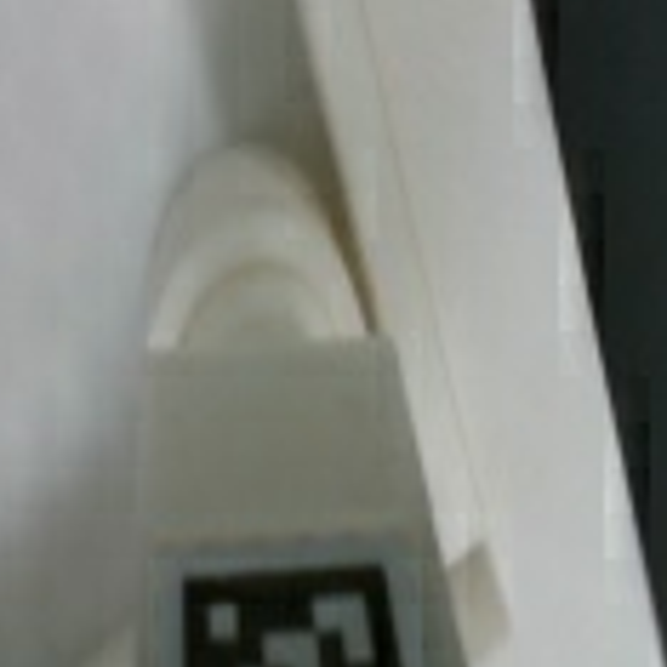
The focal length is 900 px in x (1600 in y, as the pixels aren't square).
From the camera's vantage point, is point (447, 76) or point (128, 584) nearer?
point (447, 76)

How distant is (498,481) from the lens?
134 mm

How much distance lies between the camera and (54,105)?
13.8cm

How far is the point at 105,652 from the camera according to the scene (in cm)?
15.4

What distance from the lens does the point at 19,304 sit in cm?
14.2

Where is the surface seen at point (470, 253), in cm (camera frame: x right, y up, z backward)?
(1.9, 0.6, -12.7)

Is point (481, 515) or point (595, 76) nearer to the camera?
point (481, 515)

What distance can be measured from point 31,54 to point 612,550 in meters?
0.098

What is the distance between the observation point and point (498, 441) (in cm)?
13.3

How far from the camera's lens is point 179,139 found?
14.2cm

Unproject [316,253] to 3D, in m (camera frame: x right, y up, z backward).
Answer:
(-0.002, 0.006, -0.129)

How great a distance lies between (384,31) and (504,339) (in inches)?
1.20

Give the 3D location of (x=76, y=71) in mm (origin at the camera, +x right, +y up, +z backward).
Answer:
(-40, 23, -138)

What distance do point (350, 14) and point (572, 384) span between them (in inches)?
1.76

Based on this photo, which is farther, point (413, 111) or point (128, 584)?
point (128, 584)

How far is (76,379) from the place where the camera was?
0.146 m

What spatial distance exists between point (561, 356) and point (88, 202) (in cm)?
7.3

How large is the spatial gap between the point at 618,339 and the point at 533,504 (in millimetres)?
38

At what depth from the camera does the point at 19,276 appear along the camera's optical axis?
0.464 feet

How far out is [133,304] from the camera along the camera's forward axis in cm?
14.6

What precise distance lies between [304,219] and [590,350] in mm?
42
